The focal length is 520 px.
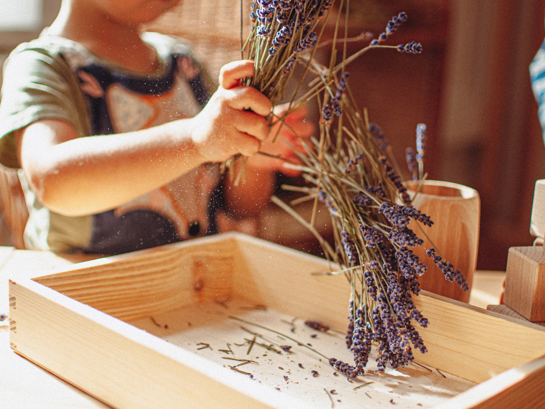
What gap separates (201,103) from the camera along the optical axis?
580 mm

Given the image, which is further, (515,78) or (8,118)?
(515,78)

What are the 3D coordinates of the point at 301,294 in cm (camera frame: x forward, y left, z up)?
(67, -4, -12)

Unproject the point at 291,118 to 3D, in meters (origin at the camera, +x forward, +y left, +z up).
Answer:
(0.62, -0.02, 0.10)

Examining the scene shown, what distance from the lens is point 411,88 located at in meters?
2.03

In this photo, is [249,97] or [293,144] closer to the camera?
[249,97]

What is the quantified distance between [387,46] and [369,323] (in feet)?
0.92

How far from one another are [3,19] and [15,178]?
0.79 meters

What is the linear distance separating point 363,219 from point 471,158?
2792 millimetres

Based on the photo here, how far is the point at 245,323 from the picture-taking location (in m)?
0.64

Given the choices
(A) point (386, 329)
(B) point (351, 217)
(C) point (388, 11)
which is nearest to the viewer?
(A) point (386, 329)

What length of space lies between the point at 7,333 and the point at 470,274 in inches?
21.0

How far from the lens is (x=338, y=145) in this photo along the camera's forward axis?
61cm

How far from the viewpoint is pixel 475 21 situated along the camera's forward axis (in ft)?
9.11

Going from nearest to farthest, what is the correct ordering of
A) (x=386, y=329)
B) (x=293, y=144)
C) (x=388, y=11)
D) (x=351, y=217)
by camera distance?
1. (x=386, y=329)
2. (x=351, y=217)
3. (x=293, y=144)
4. (x=388, y=11)

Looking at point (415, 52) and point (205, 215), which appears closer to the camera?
point (415, 52)

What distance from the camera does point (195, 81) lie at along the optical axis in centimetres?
68

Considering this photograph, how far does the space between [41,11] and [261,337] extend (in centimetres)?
120

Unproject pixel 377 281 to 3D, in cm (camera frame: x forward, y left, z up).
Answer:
(52, -10, -8)

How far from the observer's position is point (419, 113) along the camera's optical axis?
204 centimetres

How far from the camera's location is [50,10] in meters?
1.18

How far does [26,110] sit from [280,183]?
1.22 ft

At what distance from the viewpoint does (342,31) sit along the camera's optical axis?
5.04ft
